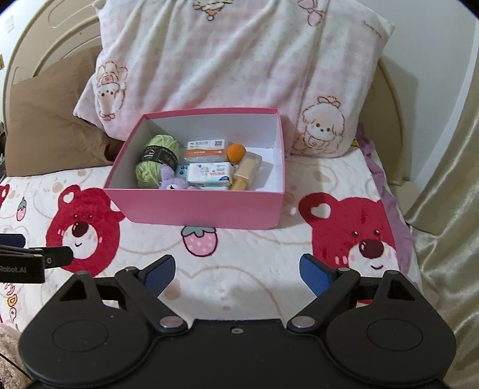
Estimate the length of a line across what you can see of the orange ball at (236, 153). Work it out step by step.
Real size ≈ 3.9 cm
Edge pixels: (227, 147), (242, 158)
Apparent size = √((242 − 227)² + (158 − 147)²) = 19 px
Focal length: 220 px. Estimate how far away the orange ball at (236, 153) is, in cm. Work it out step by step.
Depth = focal length × real size / apparent size = 220 × 3.9 / 19 = 45.2 cm
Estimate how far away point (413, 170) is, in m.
0.699
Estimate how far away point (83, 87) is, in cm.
39.5
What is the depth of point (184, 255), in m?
0.358
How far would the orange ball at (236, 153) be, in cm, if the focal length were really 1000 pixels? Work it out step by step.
Depth = focal length × real size / apparent size = 1000 × 3.9 / 19 = 205.3 cm
